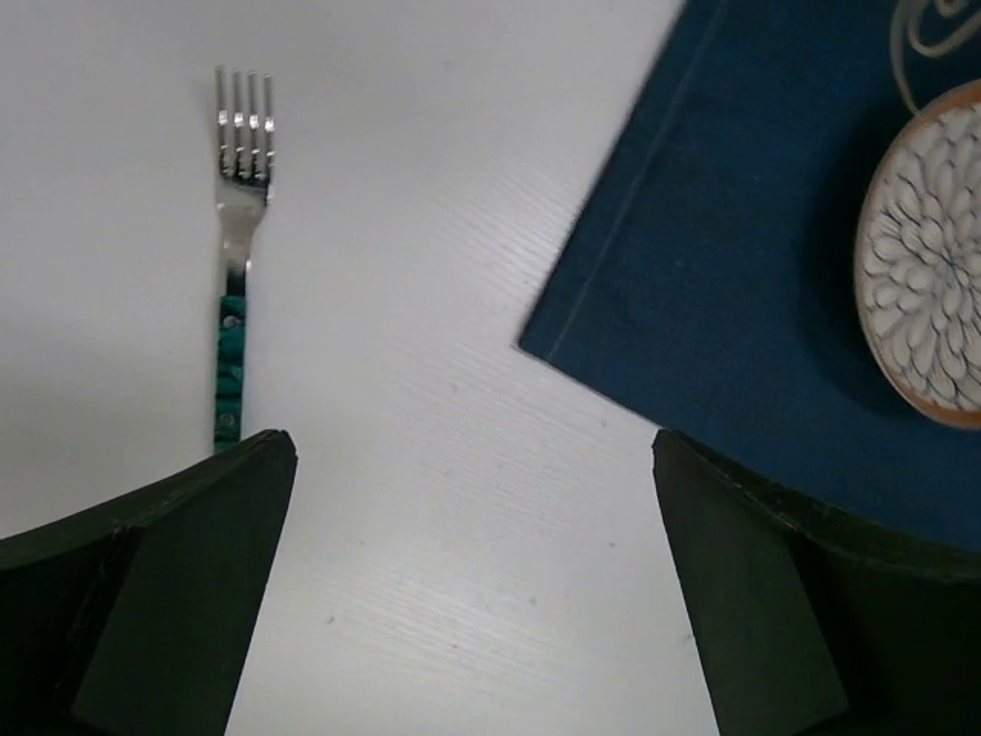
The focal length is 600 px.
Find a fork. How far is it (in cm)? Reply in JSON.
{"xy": [247, 154], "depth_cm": 27.8}
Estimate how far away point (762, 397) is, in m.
0.365
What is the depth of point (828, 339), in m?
0.371
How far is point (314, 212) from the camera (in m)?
0.291
